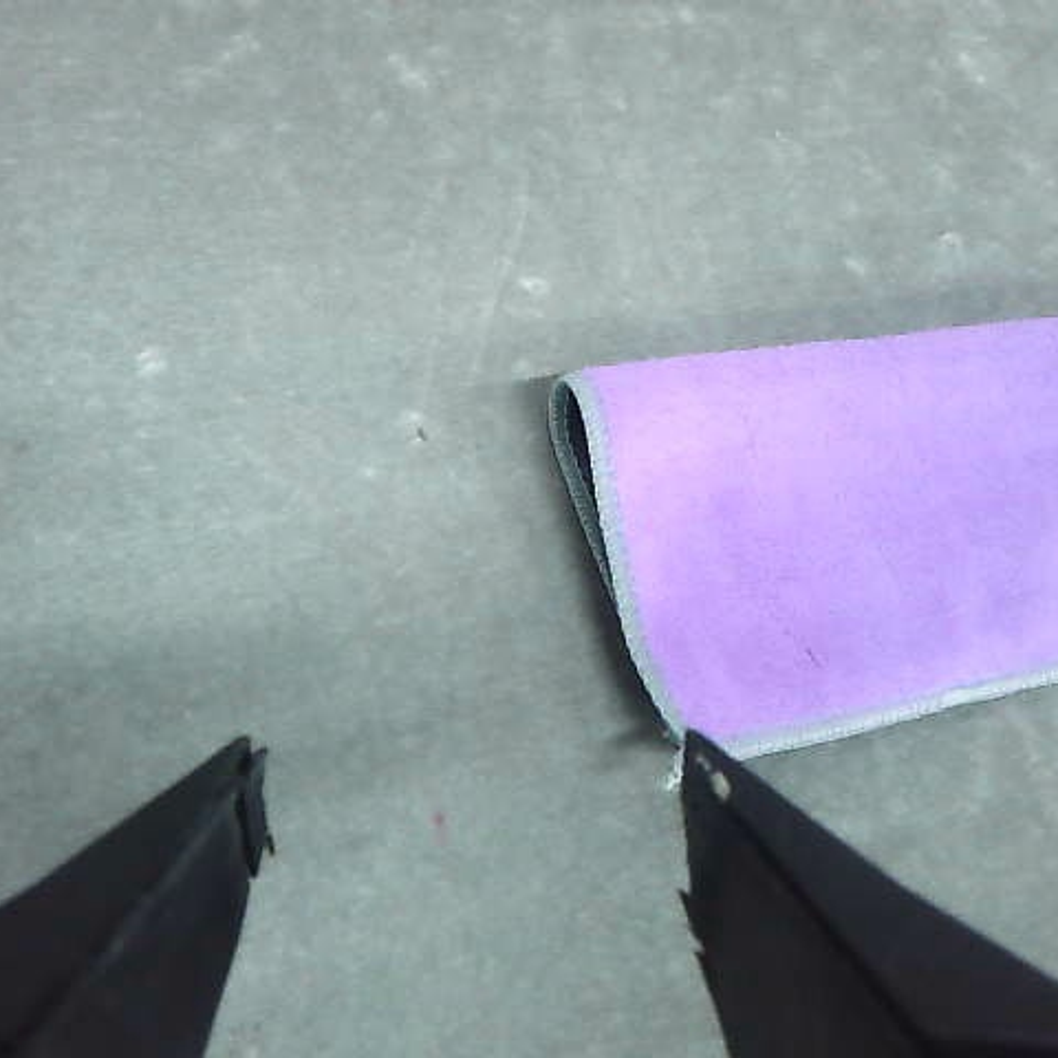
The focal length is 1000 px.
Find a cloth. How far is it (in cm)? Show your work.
Location: (849, 538)
Edge pixels: (844, 341), (884, 721)
Apparent size = √((884 - 844)² + (721 - 341)²) = 382 px
Physical size ≈ 12.7 cm
Distance from the camera = focal length · physical size / apparent size = 1000 · 12.7 / 382 = 33.2 cm
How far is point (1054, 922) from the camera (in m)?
0.298
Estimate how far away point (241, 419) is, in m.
0.293
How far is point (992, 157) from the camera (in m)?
0.417
